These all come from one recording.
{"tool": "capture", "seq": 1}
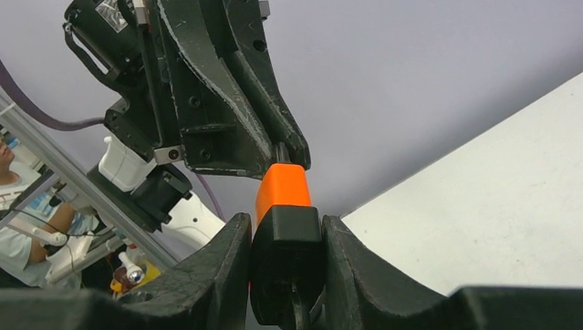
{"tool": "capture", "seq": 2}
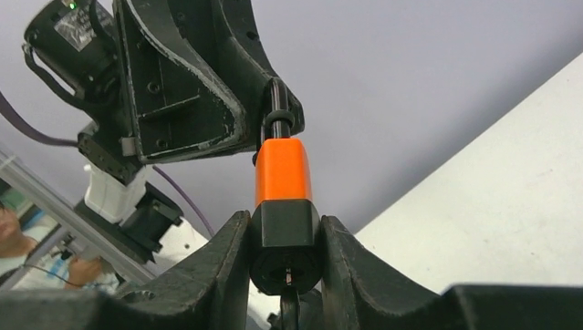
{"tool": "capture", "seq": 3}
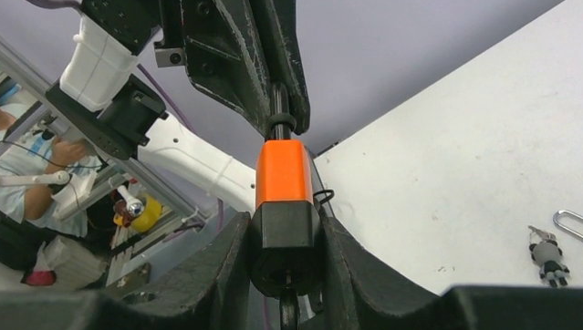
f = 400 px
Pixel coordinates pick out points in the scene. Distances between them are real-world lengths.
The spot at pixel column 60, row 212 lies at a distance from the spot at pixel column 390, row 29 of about 48 in.
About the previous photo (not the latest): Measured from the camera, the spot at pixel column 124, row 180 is 15 in away.
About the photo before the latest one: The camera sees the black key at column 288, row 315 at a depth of 4 in.
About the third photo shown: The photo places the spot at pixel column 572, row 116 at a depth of 22 in.
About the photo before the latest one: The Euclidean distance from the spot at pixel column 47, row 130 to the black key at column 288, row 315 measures 28 in.
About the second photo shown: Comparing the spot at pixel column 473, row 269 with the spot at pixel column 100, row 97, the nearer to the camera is the spot at pixel column 100, row 97.
